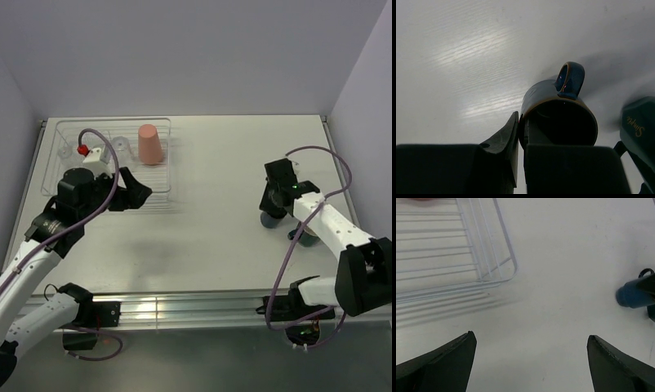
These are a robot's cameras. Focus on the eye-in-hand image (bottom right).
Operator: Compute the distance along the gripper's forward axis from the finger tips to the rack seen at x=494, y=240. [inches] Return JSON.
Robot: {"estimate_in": 11.1}
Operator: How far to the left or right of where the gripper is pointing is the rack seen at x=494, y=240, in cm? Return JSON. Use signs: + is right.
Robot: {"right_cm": -8.1}
